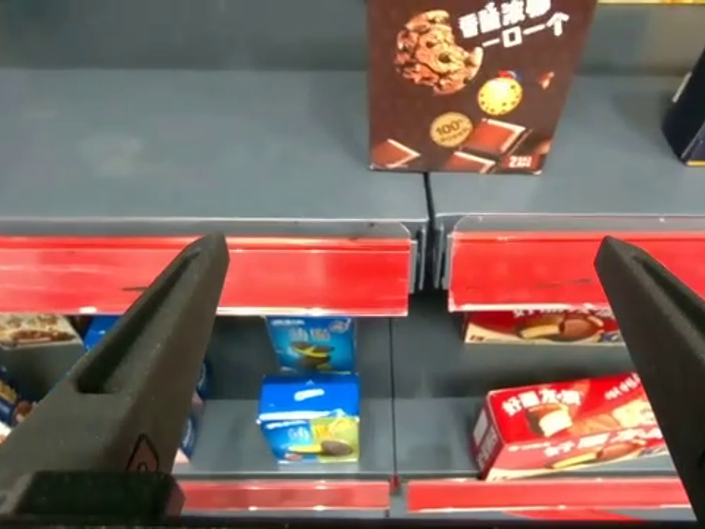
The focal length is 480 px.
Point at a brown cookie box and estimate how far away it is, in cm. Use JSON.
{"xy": [473, 58], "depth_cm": 19.2}
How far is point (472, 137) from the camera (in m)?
0.220
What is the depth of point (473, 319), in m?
0.573
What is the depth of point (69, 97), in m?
0.294
